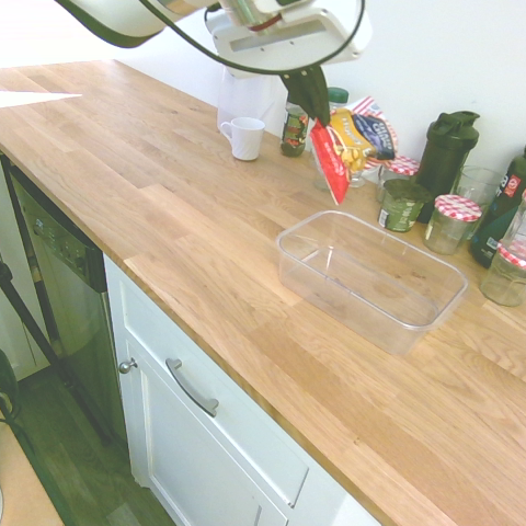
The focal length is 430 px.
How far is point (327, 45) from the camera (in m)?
0.46
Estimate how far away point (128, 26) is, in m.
0.41
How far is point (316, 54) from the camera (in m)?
0.47
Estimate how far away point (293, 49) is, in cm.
48.7
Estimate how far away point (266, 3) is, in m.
0.43
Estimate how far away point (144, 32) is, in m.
0.42
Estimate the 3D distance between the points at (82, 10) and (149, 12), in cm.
7.0
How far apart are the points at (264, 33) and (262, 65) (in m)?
0.04
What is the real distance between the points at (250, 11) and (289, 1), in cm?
4.6
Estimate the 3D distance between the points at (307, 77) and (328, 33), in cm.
7.6
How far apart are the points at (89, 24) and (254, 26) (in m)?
0.17
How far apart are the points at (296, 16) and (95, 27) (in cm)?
20.3
